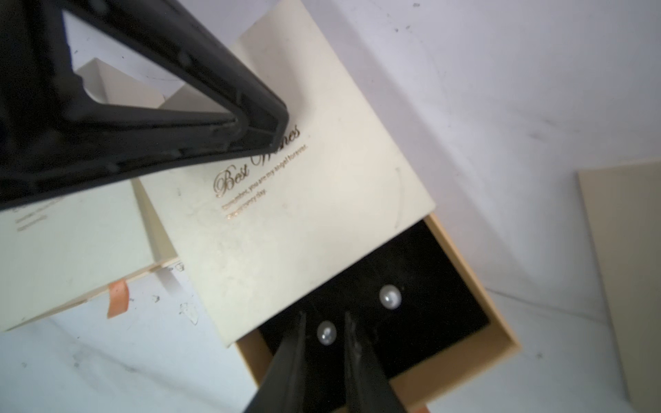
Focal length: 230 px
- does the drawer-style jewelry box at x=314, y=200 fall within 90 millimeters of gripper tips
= yes
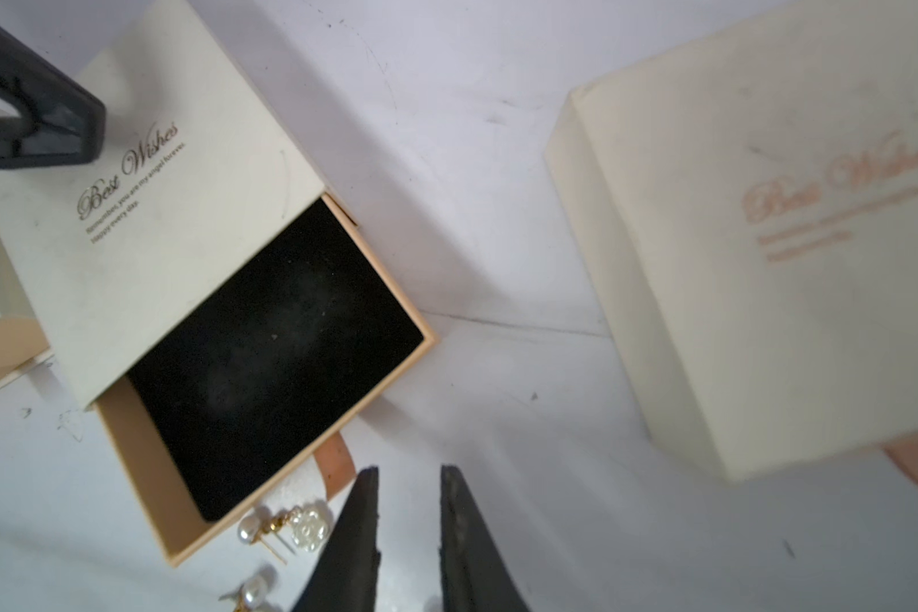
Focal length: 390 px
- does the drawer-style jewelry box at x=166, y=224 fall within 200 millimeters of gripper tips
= yes
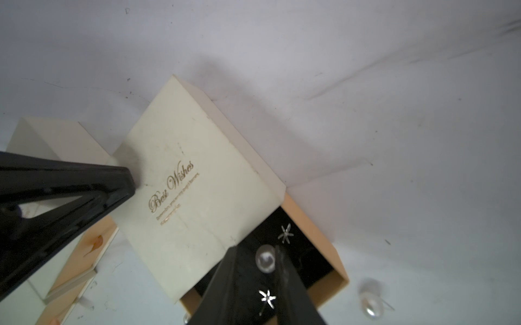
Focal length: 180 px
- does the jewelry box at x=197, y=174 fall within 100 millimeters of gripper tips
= yes
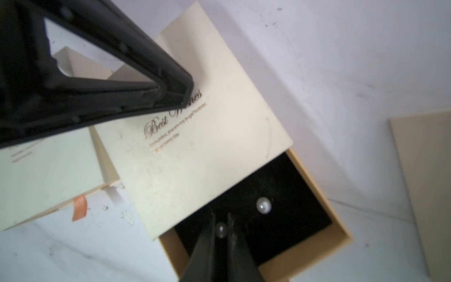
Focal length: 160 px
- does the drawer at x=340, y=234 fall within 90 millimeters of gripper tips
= yes
